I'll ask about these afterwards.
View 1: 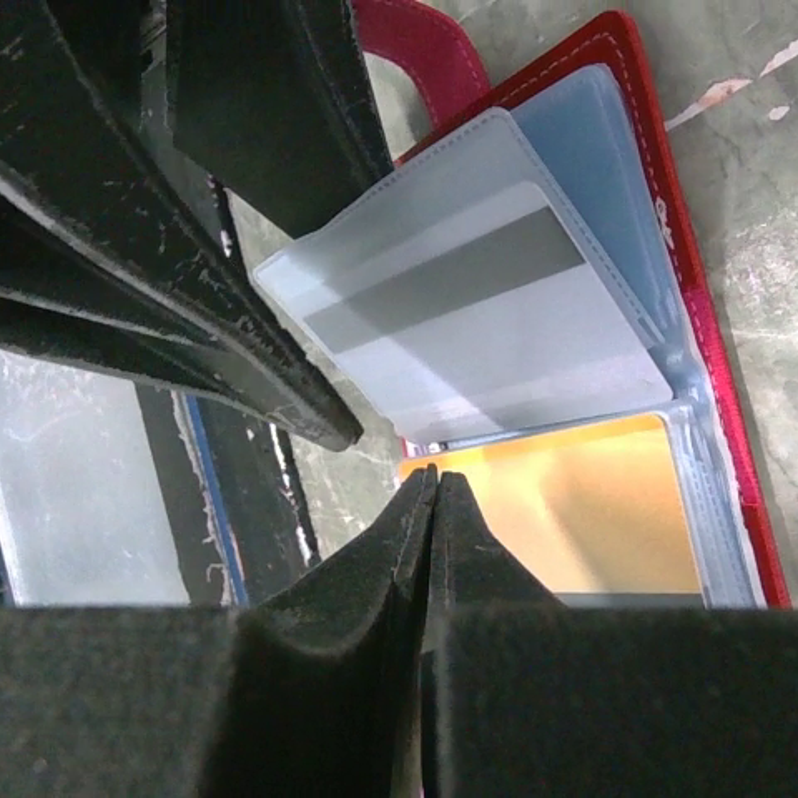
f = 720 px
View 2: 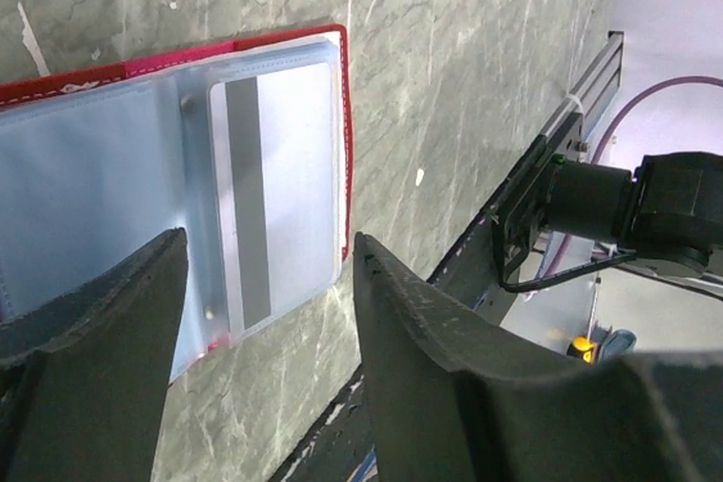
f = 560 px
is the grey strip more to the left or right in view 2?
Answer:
left
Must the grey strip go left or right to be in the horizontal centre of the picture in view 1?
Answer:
left
